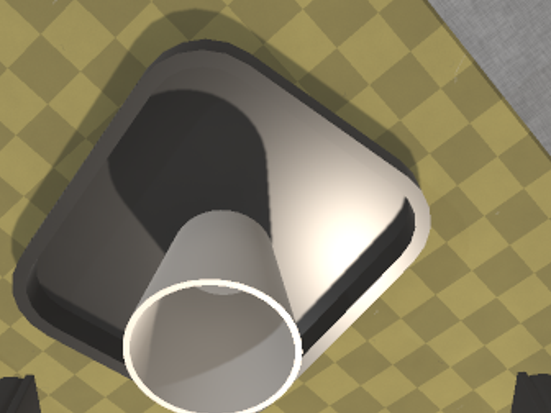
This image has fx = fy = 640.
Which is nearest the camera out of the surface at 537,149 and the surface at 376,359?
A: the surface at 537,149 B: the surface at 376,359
A
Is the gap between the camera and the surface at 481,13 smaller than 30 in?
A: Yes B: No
B
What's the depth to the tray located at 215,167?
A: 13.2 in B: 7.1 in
A
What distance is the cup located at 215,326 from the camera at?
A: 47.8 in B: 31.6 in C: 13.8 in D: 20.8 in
C
